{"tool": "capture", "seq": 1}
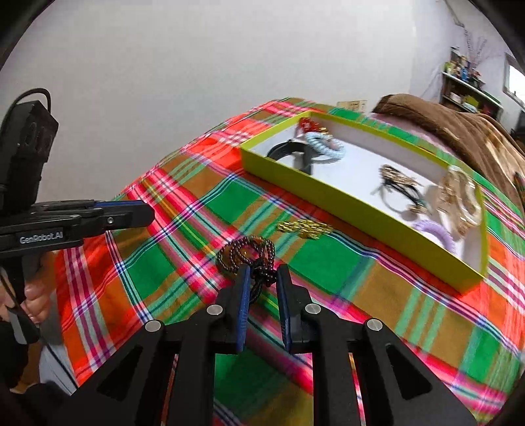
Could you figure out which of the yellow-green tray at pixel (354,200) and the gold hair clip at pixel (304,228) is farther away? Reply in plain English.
Between the yellow-green tray at pixel (354,200) and the gold hair clip at pixel (304,228), the object deeper in the scene is the gold hair clip.

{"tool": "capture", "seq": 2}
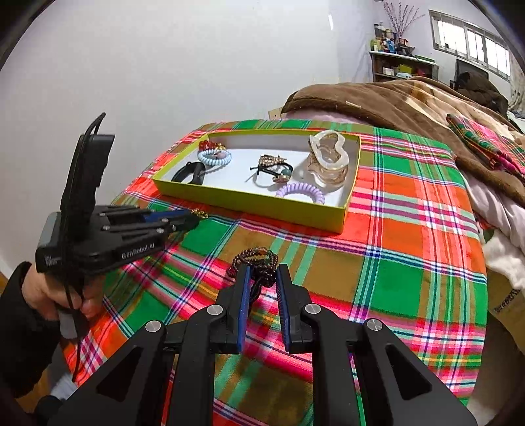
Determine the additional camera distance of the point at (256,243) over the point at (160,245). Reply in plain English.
The depth gap between the point at (160,245) and the farther point at (256,243) is 29 mm.

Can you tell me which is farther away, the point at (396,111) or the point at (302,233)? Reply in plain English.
Between the point at (302,233) and the point at (396,111), the one that lies farther from the camera is the point at (396,111).

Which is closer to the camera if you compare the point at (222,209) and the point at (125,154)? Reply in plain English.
Weighing the point at (222,209) against the point at (125,154) for camera distance, the nearer is the point at (222,209).

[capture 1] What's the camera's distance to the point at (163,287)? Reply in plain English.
The z-distance from the camera to the point at (163,287) is 148 mm.

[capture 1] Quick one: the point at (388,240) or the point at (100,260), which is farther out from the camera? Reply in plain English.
Comparing the point at (100,260) with the point at (388,240), the object at greater depth is the point at (100,260).

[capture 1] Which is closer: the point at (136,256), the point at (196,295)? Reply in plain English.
Looking at the point at (136,256) and the point at (196,295), the camera sits closer to the point at (196,295).

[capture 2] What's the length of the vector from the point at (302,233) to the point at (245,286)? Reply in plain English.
The actual distance between the point at (302,233) and the point at (245,286) is close to 102 mm.

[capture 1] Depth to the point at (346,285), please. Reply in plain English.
The photo places the point at (346,285) at a depth of 132 mm.

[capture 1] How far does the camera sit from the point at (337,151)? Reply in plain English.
Measured from the camera, the point at (337,151) is 228 mm away.

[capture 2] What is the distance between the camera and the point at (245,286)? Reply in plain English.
The camera sees the point at (245,286) at a depth of 97 mm.

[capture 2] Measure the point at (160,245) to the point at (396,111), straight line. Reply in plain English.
The point at (396,111) lies at a distance from the point at (160,245) of about 580 mm.

